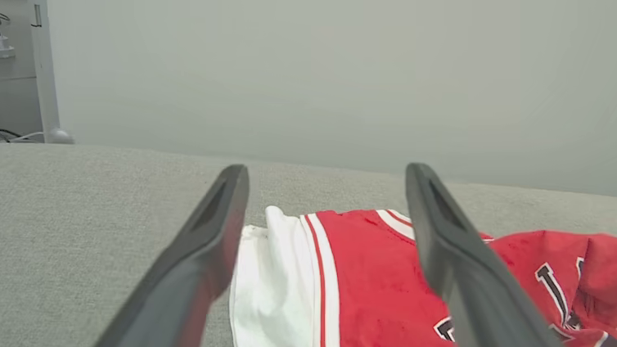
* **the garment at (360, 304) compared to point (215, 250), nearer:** point (215, 250)
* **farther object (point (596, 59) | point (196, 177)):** point (596, 59)
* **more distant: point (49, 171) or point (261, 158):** point (261, 158)
